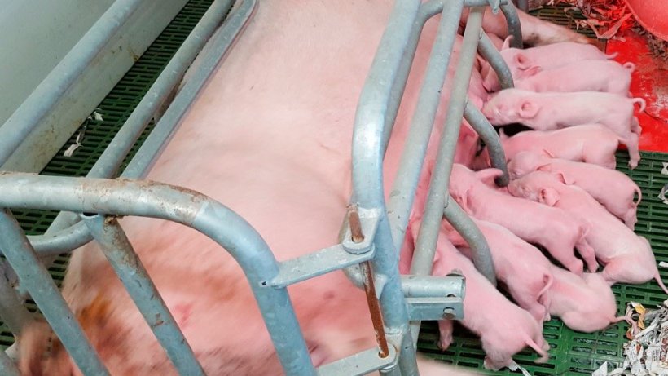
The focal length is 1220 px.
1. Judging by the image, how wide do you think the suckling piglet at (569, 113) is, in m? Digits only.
0.071
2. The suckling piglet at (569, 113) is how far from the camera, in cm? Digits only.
258.4
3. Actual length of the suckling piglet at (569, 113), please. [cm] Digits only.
32.3
